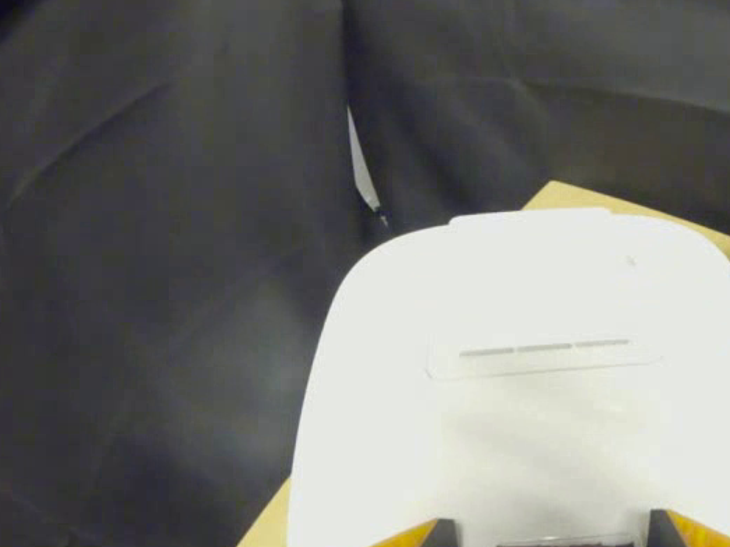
Is the distance from the camera to the spot at pixel [642, 191] smaller than the distance from the camera to the spot at pixel [445, 422]? (yes/no)
No.
Report the depth value at the spot at pixel [325, 70]. Use centimeters.
The depth is 68.7 centimeters.
I'm trying to figure out if the spot at pixel [503, 465] or the spot at pixel [624, 105] is closer to the camera. Which?
The spot at pixel [503, 465] is closer.
Between the spot at pixel [503, 465] and the spot at pixel [642, 191], how far is it? Use centimeters.
About 56.8 centimeters apart.
